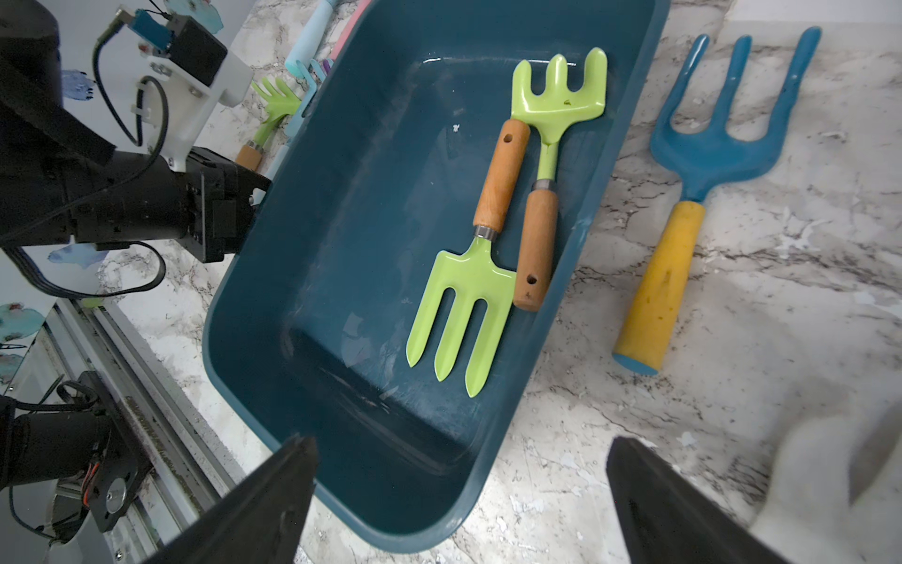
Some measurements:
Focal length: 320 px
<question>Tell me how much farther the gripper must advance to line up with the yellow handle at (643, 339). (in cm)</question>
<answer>8.3cm</answer>
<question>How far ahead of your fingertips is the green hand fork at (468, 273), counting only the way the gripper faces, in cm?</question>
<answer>14.5cm</answer>
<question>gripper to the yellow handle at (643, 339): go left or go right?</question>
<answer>right</answer>
